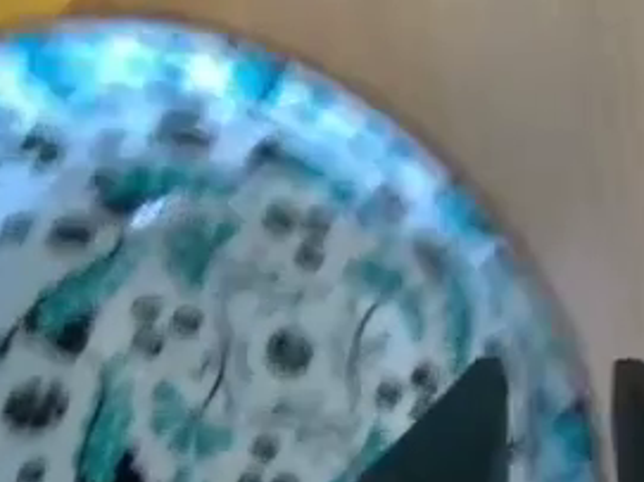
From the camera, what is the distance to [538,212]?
6.13 inches

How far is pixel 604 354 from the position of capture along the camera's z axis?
6.17 inches

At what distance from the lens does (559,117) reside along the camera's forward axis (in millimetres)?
150

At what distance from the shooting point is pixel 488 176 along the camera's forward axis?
0.518 feet

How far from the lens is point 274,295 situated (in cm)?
15.6

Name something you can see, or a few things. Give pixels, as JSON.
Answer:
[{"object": "green-patterned mini bowl", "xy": [167, 295]}]

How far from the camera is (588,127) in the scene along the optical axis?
5.83 inches

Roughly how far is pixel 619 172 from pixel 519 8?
0.126ft

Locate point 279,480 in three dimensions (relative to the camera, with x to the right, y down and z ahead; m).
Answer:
(-0.008, 0.049, 0.160)

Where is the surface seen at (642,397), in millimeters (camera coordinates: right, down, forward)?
(37, 18, 82)

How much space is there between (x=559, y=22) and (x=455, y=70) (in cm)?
2.3

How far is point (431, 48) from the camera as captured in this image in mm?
156

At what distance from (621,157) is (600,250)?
2.0 centimetres

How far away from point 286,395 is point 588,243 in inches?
2.75

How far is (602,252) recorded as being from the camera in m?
0.153
